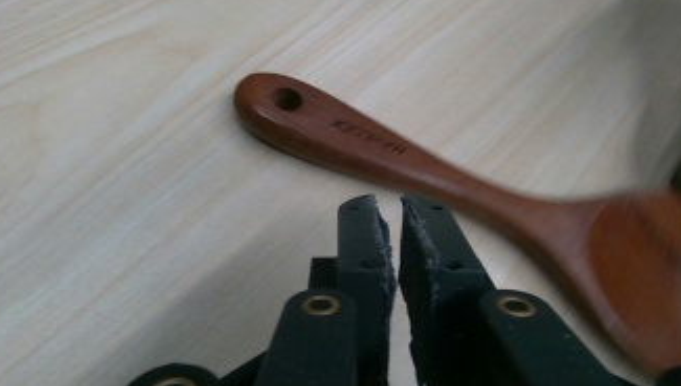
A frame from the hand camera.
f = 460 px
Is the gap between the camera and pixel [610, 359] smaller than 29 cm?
yes
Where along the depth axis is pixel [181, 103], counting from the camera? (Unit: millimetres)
roughly 156 mm
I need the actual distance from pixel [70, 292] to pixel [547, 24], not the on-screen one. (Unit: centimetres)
roughly 22 cm
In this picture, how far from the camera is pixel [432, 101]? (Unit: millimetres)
roughly 177 mm
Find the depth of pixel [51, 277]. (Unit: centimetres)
roughly 13 cm
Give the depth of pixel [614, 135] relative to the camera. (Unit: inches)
roughly 7 in
